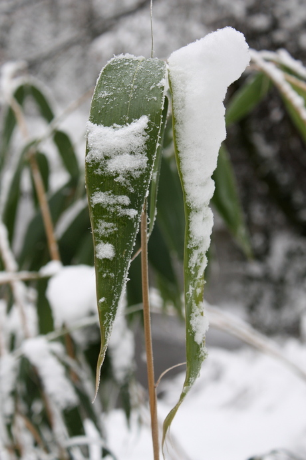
Edge to edge, the snow patch on leaf at (x=118, y=148) spans 33 mm.
The snow patch on leaf at (x=118, y=148) is at a depth of 360 mm.
The snow crust at (x=203, y=134) appears at a camera distance of 365 mm.
The real-world length of the snow crust at (x=203, y=134) comes to approximately 186 mm.
